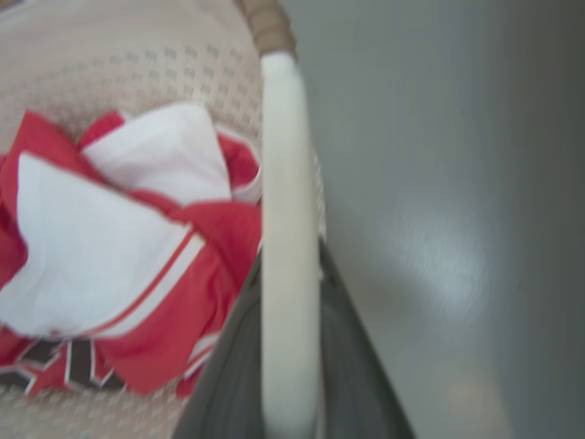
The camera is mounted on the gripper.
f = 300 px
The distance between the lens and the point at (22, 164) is 16.0 centimeters.
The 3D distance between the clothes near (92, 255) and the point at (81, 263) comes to 0.9 centimeters.
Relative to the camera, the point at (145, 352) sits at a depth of 18.1 centimeters.
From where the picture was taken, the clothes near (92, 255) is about 16.8 centimeters away.
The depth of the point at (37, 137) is 16.4 centimeters.
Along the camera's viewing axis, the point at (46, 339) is 18.5 centimeters out.
